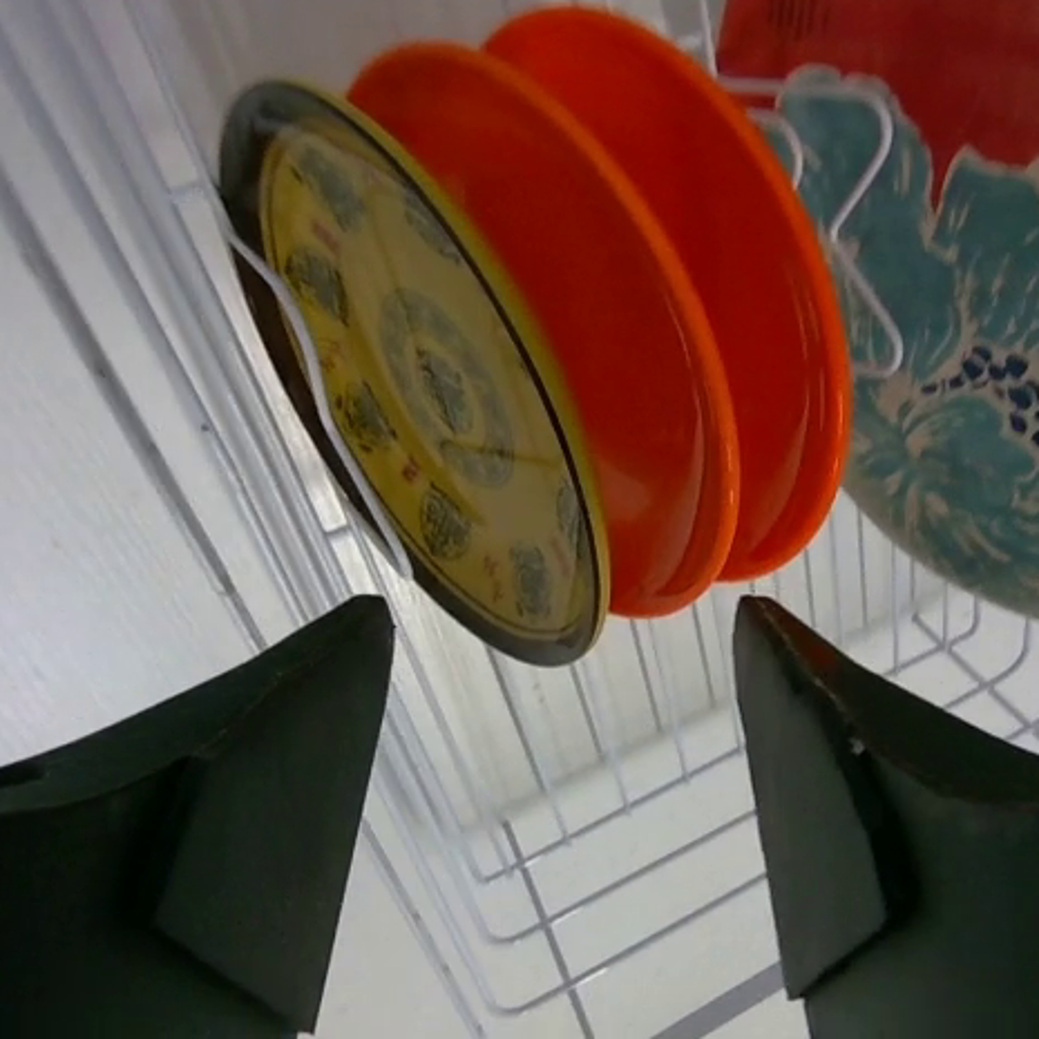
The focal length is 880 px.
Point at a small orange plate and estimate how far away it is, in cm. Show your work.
Location: (597, 269)
Endpoints: (445, 42), (717, 573)
Apparent size = √((717 - 445)² + (573 - 42)²) = 597 px
Actual size ≈ 12.3 cm
Distance = focal length · actual size / apparent size = 880 · 12.3 / 597 = 18.1 cm
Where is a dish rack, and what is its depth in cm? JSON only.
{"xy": [564, 843], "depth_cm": 41.1}
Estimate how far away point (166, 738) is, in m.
0.085
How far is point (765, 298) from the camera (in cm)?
17.5
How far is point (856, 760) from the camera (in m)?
0.079
